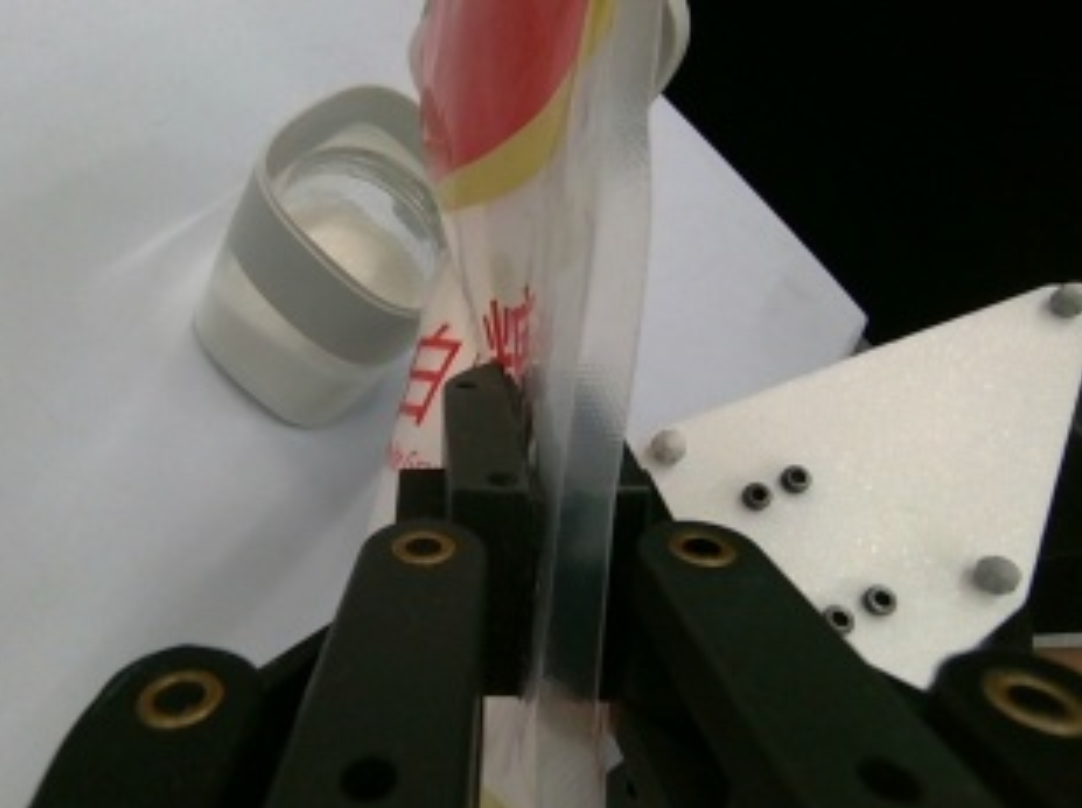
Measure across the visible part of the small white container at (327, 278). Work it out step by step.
Actual size ≈ 12.3 cm
Opposite edges: (272, 413), (394, 93)
Size in the image = √((394 - 272)² + (413 - 93)²) = 342 px
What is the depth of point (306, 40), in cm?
37.5
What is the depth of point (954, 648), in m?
0.105
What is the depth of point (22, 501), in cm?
24.9
